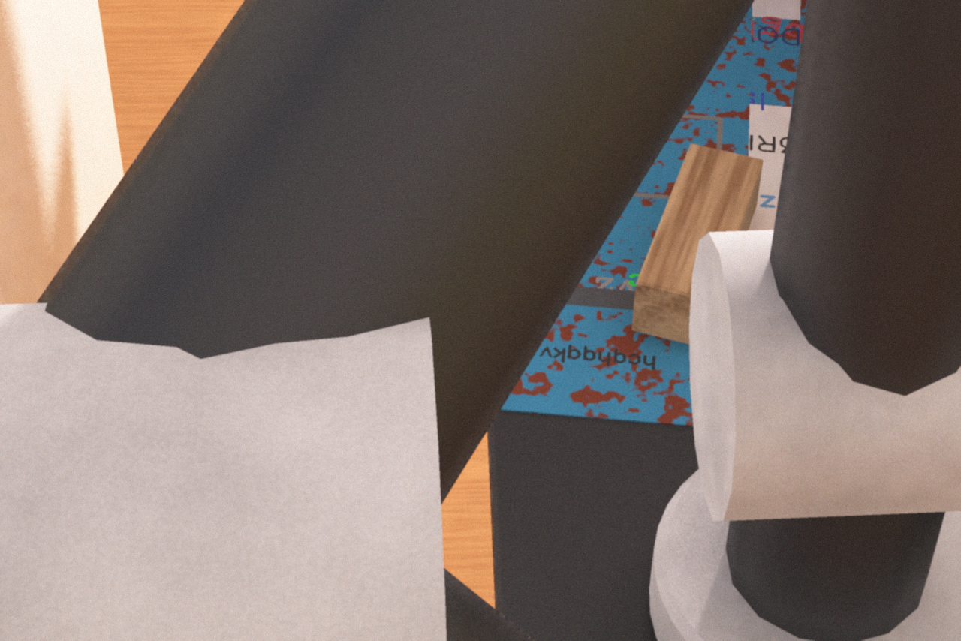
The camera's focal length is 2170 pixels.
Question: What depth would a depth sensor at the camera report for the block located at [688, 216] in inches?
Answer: 40.1

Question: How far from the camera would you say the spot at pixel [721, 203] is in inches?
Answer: 40.3

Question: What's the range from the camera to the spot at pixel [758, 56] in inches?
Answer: 45.2

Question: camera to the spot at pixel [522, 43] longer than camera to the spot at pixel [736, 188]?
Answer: no

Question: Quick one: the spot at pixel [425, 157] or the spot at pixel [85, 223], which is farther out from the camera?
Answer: spot at pixel [85, 223]

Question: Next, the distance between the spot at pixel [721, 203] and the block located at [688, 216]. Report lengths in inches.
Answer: 0.7

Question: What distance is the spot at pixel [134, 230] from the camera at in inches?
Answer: 14.7

